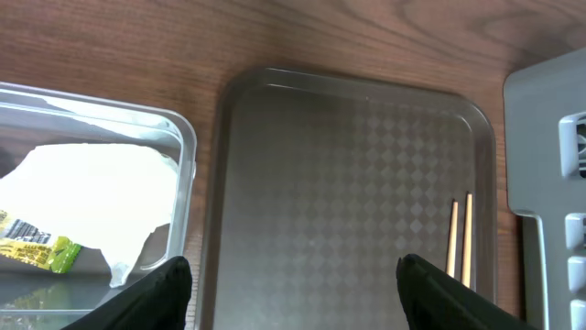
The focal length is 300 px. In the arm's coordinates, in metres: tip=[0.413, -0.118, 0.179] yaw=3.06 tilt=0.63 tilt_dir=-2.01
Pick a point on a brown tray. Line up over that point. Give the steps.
Brown tray: at (349, 156)
Going straight down, the gripper lands at: (244, 226)
Error right in the image ≈ 0.102 m
Error up in the image ≈ 0.070 m
Image right, in the arm's axes = (cos(yaw), sin(yaw)) = (cos(3.06), sin(3.06)) = (-0.997, 0.082)
Image up, in the arm's axes = (-sin(yaw), cos(yaw)) = (-0.082, -0.997)
Move = error right × image right + error up × image up = 0.102 × (-0.997, 0.082) + 0.070 × (-0.082, -0.997) = (-0.107, -0.061) m
New position = tip + move = (0.413, -0.118) + (-0.107, -0.061) = (0.306, -0.179) m
Length of the move = √((-0.107)² + (-0.061)²) = 0.123 m
Lined up to begin with (within 0.02 m)? 0.123 ≥ 0.02, so no
